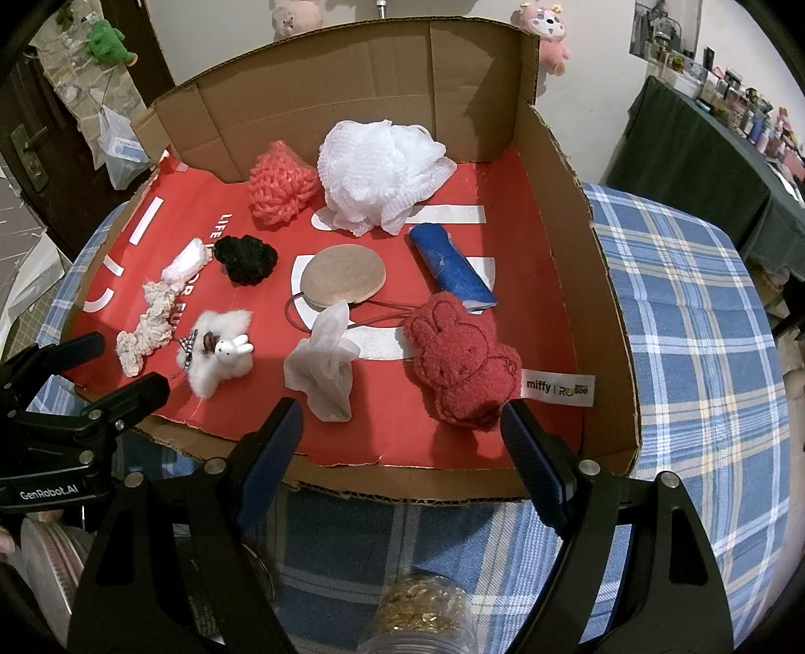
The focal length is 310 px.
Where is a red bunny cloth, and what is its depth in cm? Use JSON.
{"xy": [473, 373], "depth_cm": 13.1}
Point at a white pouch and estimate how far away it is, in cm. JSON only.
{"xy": [317, 369], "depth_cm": 15.1}
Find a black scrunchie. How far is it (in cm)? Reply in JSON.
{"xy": [250, 259], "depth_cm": 18.8}
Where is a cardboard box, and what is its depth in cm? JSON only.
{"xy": [462, 78], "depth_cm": 18.5}
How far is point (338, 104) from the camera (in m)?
0.216
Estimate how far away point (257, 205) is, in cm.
21.3
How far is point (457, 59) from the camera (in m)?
0.171
